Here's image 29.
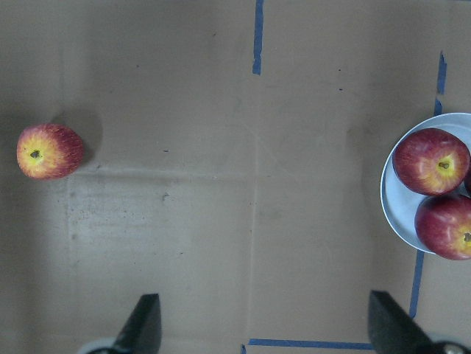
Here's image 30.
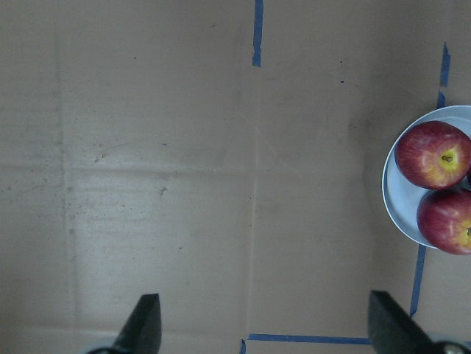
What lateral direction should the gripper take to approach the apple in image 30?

right

